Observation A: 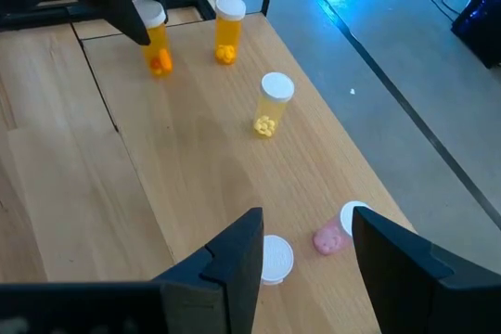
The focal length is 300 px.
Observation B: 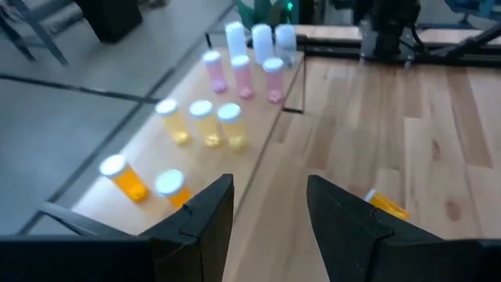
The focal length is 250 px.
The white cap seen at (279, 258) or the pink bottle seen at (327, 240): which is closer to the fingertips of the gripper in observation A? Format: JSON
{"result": "white cap"}
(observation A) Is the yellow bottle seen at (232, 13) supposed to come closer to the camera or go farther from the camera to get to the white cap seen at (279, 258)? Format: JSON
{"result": "closer"}
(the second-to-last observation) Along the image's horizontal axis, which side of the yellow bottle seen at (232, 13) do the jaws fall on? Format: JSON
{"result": "right"}
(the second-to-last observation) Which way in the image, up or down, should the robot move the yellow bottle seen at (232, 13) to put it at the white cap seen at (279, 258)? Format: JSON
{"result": "down"}
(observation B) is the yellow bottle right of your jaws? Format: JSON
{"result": false}
